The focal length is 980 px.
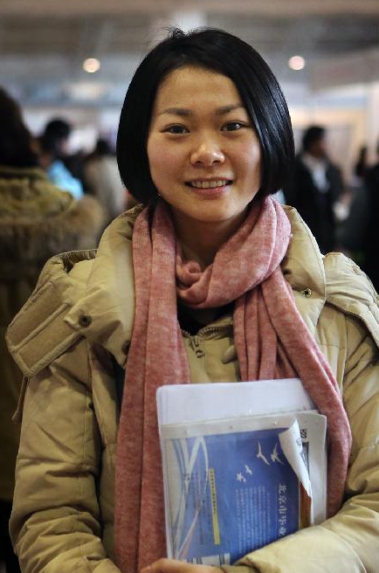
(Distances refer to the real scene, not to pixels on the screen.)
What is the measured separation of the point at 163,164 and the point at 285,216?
229 mm

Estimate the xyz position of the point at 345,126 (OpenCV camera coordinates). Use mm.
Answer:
(1959, -2013, 12359)

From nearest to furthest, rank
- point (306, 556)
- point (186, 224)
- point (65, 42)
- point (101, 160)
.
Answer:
point (306, 556), point (186, 224), point (101, 160), point (65, 42)

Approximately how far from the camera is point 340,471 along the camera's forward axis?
144 cm

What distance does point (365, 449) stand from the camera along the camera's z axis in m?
1.46

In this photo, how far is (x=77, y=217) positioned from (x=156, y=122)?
1.32 metres

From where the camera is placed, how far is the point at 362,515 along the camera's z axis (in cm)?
140

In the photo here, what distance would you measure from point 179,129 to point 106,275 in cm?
25

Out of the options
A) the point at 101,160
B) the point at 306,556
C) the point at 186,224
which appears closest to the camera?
the point at 306,556

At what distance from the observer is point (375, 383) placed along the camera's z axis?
1500mm

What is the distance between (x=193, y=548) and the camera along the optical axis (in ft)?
4.39

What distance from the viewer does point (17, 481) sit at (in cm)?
148

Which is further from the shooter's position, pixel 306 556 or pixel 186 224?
pixel 186 224

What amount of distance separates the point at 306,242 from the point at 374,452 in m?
0.35

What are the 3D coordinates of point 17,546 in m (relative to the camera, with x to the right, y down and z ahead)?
(-0.26, 0.39, 1.48)

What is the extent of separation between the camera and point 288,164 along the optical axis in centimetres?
155

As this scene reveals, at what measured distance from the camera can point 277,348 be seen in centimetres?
145

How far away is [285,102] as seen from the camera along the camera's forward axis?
1542 millimetres

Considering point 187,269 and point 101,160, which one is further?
point 101,160

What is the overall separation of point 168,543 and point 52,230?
149 centimetres

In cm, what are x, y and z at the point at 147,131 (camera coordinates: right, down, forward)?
(-7, -24, 152)

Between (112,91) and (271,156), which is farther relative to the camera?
(112,91)

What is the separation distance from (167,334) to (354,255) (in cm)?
445
